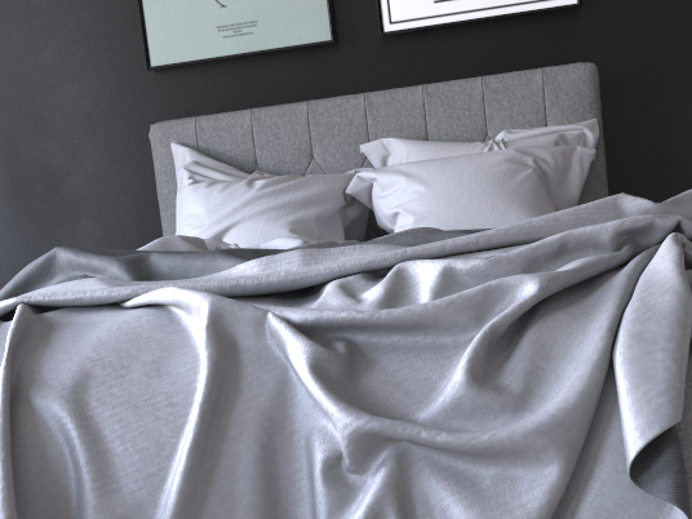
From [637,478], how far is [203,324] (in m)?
0.82

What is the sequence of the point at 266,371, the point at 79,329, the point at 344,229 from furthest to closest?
the point at 344,229 → the point at 79,329 → the point at 266,371

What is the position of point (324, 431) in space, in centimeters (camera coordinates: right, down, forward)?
(-4, 30, 198)

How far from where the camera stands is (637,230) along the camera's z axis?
2176mm

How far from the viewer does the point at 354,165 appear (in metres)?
4.58

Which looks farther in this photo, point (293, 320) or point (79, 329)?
point (79, 329)

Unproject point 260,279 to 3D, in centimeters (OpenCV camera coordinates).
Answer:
(-18, 4, 236)

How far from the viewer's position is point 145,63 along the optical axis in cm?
485

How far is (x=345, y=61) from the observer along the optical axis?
475 centimetres

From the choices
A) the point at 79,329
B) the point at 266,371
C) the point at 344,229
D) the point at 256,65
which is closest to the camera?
the point at 266,371

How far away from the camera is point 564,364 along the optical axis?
194 cm

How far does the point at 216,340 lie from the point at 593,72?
110 inches

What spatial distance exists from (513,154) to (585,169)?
0.30m

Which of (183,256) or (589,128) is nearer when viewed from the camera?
(183,256)

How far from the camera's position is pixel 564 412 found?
1856mm

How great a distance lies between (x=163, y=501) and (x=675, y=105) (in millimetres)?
3259

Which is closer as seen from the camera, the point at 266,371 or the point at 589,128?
the point at 266,371

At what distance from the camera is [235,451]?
2.00m

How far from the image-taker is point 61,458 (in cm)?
204

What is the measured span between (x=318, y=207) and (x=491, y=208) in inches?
25.1

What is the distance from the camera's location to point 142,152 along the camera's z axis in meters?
4.87

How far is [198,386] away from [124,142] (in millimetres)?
2951

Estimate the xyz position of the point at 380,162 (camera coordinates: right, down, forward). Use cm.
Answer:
(13, -38, 451)
